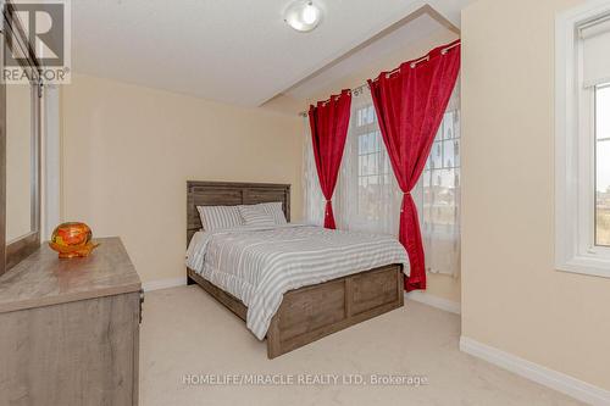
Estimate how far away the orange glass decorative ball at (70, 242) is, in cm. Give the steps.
Edge pixels: (49, 244), (98, 244)
Physical size ≈ 22.1 cm
Apparent size = 98 - 49 = 49 px
Focal length ≈ 290 px
Depth = focal length * physical size / apparent size = 290 * 22.1 / 49 = 130.8 cm
